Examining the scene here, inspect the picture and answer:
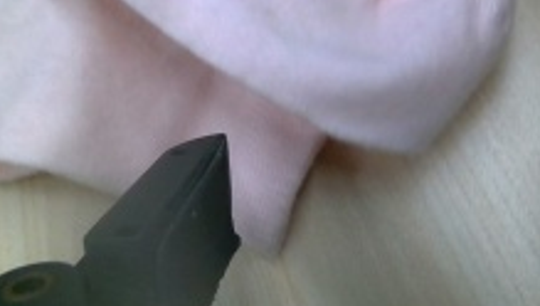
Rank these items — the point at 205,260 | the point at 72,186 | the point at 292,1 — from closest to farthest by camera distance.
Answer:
the point at 205,260 < the point at 292,1 < the point at 72,186

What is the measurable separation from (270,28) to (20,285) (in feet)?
0.190

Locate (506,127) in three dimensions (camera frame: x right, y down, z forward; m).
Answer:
(0.050, -0.005, 0.108)

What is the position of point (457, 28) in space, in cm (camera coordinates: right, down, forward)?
(3.6, -2.4, 9.9)

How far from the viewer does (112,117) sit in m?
0.123

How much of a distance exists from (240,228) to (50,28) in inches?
2.36

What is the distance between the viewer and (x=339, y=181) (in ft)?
0.384

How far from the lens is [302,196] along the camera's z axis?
0.119m

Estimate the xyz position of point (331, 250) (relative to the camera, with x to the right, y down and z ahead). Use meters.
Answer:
(0.013, 0.021, 0.113)

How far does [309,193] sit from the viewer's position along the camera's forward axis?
11.9cm

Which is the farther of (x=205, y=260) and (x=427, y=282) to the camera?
(x=427, y=282)

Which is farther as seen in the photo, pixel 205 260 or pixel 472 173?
pixel 472 173

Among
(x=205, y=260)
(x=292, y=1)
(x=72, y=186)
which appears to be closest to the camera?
(x=205, y=260)

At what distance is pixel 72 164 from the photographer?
118 millimetres

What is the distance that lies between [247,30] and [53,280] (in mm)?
54

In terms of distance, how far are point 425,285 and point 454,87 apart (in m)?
0.040

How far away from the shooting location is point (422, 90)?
97 mm

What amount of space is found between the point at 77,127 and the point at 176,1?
35 millimetres

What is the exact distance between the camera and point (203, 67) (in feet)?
0.421

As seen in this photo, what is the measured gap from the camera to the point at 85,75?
121 mm

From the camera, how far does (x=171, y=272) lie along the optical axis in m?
0.072
